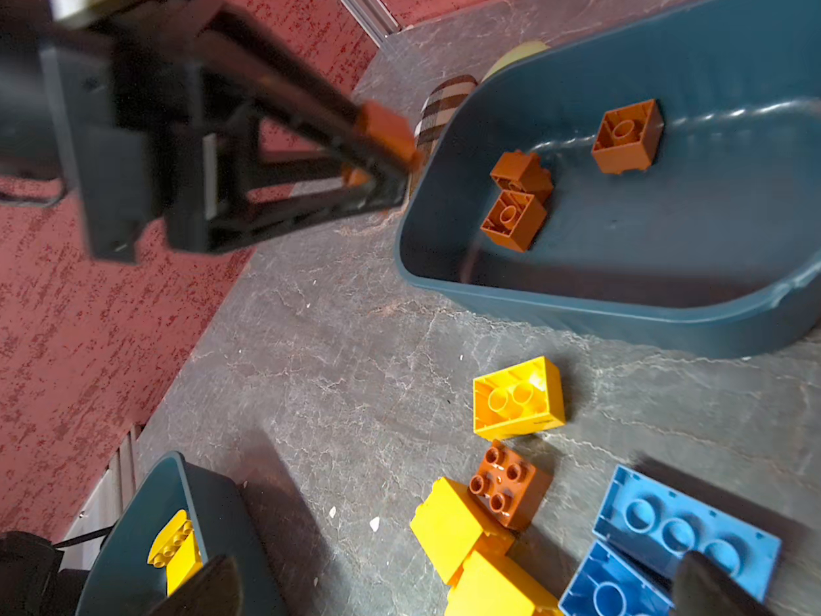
Input: For the yellow brick at (502, 613), what's the left/right correction for the gripper, in mm?
Output: Right 26 mm
Input: Relative to where the hand is now, is the small brown lego at (511, 484) left or right?
Output: Right
Input: Camera distance of the yellow brick at (502, 613), in mm?
Output: About 193 mm
Input: How far ahead, along the approach direction, is the small brown lego at (511, 484) from the gripper fingers, in mm?
Output: About 108 mm
